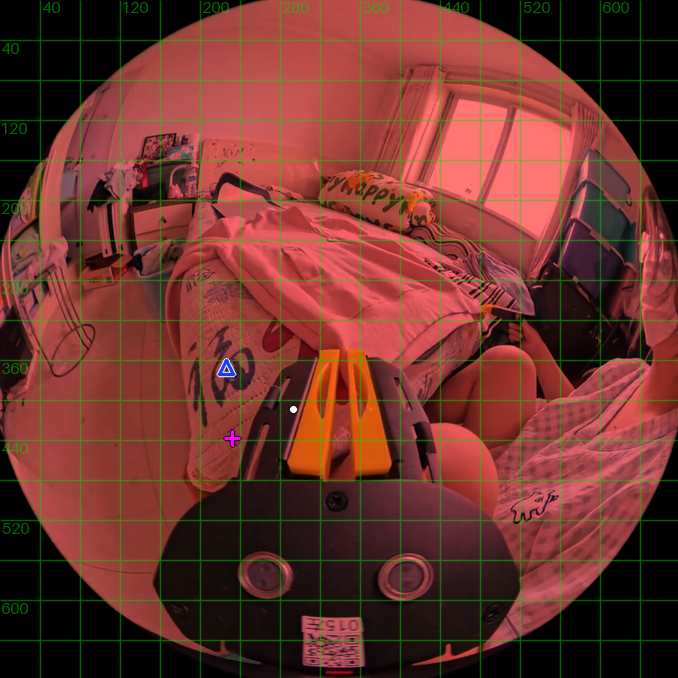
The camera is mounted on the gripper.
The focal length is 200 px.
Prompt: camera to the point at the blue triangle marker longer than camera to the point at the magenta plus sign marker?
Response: yes

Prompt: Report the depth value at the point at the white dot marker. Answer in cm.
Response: approximately 8.0 cm

